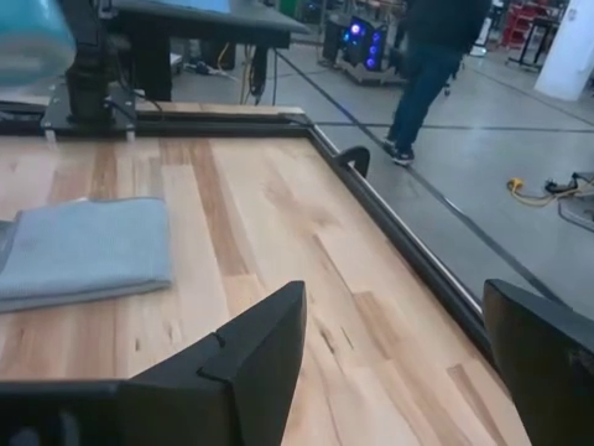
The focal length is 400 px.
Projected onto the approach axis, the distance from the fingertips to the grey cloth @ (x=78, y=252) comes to 10.5 inches.
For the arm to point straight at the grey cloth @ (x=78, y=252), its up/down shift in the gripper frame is 4.3 inches down.
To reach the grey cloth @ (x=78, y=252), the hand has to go left.
